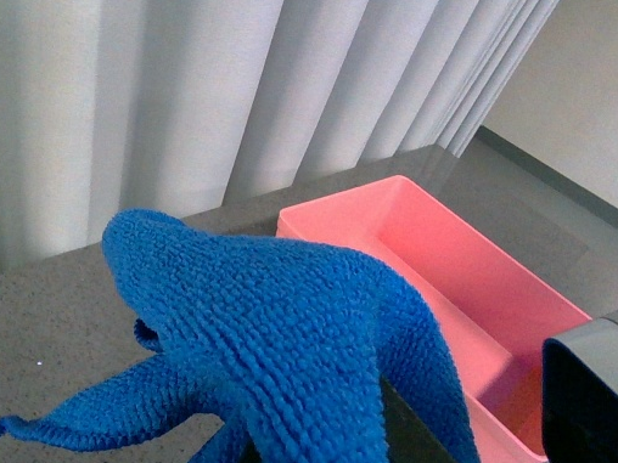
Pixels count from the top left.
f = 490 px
the depth at the salmon-pink bin at (460, 292)?
a: 65 cm
b: 114 cm
a
What's the depth to the dark grey desktop at (12, 328)?
a: 43 cm
b: 15 cm
c: 25 cm
a
What distance is pixel (392, 428) from the camera at?
a: 14 cm
b: 10 cm
c: 20 cm
d: 7 cm
d
How far is the royal-blue towel at (265, 328) from where the picture was taken?
a: 8 cm
b: 16 cm
a
Give me the range from the camera to pixel (336, 323).
a: 5 cm
b: 8 cm
b
the depth at pixel (423, 151)?
a: 111 cm
b: 73 cm
a
